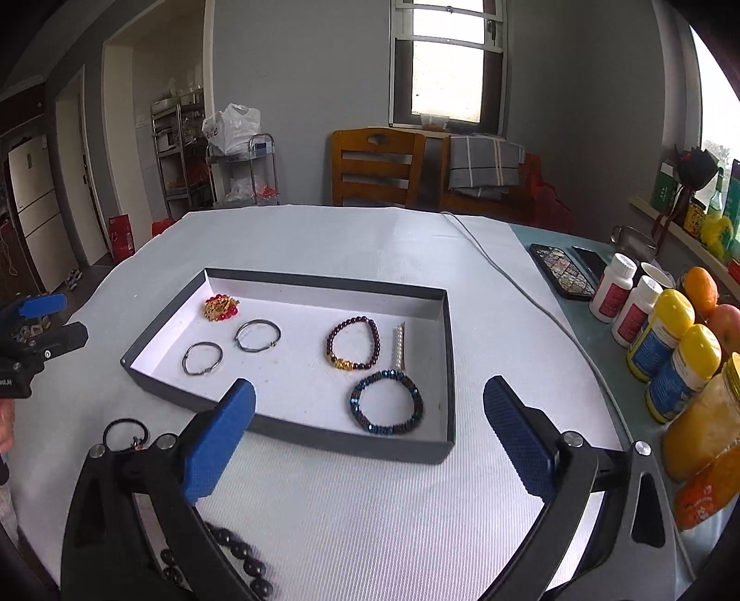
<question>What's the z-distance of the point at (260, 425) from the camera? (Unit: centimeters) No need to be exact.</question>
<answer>18cm</answer>
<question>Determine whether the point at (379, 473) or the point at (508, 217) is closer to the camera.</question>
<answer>the point at (379, 473)</answer>
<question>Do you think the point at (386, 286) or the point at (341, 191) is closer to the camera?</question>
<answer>the point at (386, 286)</answer>
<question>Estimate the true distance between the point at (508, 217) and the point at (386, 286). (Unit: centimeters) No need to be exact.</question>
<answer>99cm</answer>
